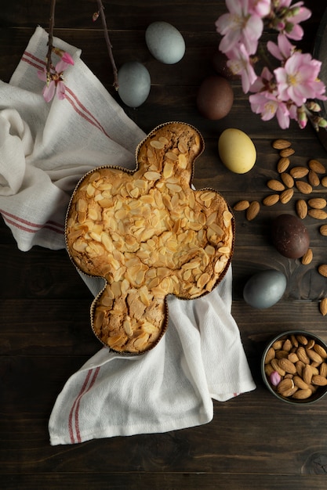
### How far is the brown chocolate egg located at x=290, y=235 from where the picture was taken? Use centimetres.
93.2 cm.

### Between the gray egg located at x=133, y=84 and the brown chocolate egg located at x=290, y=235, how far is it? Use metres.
0.270 m.

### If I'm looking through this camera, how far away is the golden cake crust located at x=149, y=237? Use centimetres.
87.6 cm.

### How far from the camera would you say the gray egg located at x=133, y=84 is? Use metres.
0.925 m.

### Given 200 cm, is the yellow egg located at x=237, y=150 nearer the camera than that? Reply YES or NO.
YES.

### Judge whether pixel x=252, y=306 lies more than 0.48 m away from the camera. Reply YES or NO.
YES.

